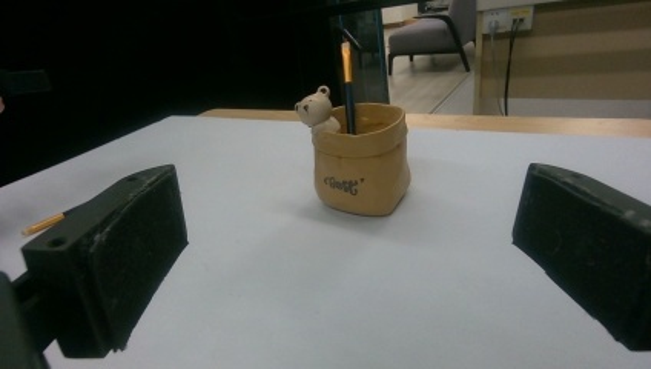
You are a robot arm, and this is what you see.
I'm trying to figure out how much farther back the office chair near <435, 36> is than the holder near <361, 162>. Any idea?
A: 288.1 cm B: 420.2 cm
Answer: A
What's the camera depth reading for the pen near <347, 88>?
A: 29.9 cm B: 93.0 cm C: 52.7 cm
Answer: A
Let me check the distance from the holder near <361, 162> to the pen near <347, 88>.
A: 16.7 cm B: 3.9 cm C: 8.1 cm
Answer: C
What is the distance between the camera and the point at <52, 137>?
A: 22.5 cm B: 10.4 cm C: 48.6 cm D: 105.0 cm
Answer: D
Which is nearer to the camera, would you say: the point at <287, 137> or the point at <186, 180>?
A: the point at <186, 180> B: the point at <287, 137>
Answer: A
Judging from the image, how far is the point at <323, 211> from the office chair near <435, 36>?
A: 333.7 cm B: 208.1 cm C: 535.2 cm
Answer: A
Find the distance between the point at <502, 257> and the camera.
A: 14.0 cm B: 21.7 cm C: 9.1 cm D: 33.4 cm
Answer: B
Calculate the distance from the point at <287, 137> to the point at <628, 236>.
A: 85.5 cm B: 23.1 cm C: 44.4 cm
Answer: C
